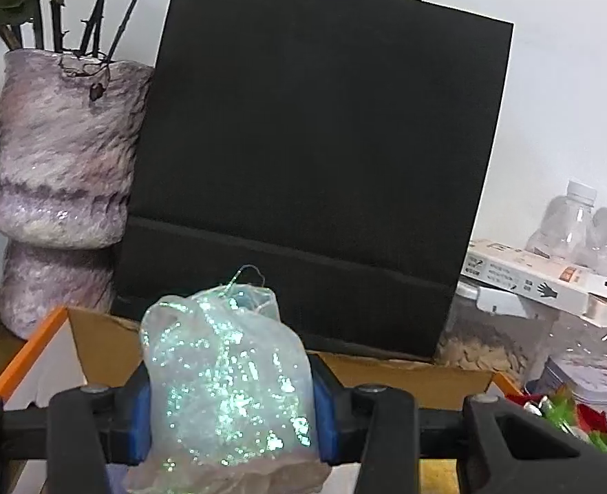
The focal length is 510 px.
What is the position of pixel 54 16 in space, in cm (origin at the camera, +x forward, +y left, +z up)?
(31.0, 17.5, 16.7)

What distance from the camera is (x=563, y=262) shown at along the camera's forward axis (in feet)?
1.52

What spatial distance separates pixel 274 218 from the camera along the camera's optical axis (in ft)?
1.24

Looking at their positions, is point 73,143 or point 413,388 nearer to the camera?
point 73,143

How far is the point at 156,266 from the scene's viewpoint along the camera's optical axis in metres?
0.38

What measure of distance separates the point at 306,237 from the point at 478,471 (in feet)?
1.00

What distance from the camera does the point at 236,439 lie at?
0.11 meters

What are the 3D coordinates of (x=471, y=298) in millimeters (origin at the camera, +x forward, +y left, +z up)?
(396, -136, -41)

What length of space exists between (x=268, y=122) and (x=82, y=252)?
180 millimetres

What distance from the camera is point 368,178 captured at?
36.9cm

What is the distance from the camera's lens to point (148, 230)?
0.37 m

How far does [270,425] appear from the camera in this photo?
0.11 m

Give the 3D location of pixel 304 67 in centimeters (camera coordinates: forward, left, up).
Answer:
(35.2, -0.3, 12.8)

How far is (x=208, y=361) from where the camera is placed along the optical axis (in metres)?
0.12

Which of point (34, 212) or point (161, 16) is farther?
point (161, 16)

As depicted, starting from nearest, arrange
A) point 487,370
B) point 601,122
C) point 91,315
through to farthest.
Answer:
point 91,315 < point 487,370 < point 601,122

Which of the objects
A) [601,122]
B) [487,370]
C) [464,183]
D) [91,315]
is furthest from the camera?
[601,122]

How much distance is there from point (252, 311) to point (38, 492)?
0.644 ft

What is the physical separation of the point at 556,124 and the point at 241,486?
19.70 inches

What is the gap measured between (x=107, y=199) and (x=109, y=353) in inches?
4.73

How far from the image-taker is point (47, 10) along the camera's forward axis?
35.2 centimetres

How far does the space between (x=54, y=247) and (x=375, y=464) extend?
0.35m
